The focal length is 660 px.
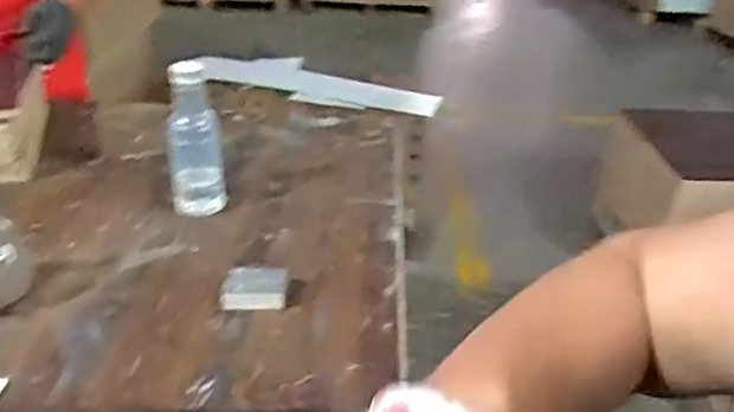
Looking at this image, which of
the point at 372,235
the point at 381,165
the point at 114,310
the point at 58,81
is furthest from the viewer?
the point at 58,81

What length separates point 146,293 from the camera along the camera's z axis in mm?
770

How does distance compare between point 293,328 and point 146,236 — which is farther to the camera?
point 146,236

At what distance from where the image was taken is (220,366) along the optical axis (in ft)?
2.215

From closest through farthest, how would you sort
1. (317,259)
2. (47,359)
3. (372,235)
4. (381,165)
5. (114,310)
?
(47,359) → (114,310) → (317,259) → (372,235) → (381,165)

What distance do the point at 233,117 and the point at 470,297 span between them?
112.2 centimetres

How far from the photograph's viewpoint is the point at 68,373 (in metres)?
0.656

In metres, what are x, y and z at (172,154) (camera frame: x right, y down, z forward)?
(-0.276, -0.073, 0.936)

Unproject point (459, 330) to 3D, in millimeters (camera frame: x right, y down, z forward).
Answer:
(283, 381, 2016)

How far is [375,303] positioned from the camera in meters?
0.780

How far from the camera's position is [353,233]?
0.919m

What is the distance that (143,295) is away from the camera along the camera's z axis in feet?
2.513

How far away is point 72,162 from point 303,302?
2.027 ft

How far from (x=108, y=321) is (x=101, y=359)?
56 mm

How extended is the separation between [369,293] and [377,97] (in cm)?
190.9

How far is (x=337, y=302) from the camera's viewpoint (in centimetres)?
76.6

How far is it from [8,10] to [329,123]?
662 millimetres

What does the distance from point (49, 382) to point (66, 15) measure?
904 millimetres

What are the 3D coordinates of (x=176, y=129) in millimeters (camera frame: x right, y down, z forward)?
(-260, -105, 905)

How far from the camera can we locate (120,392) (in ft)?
2.115

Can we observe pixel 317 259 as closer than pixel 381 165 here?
Yes

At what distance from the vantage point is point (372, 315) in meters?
0.764

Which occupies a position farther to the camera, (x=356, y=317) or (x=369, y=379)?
(x=356, y=317)
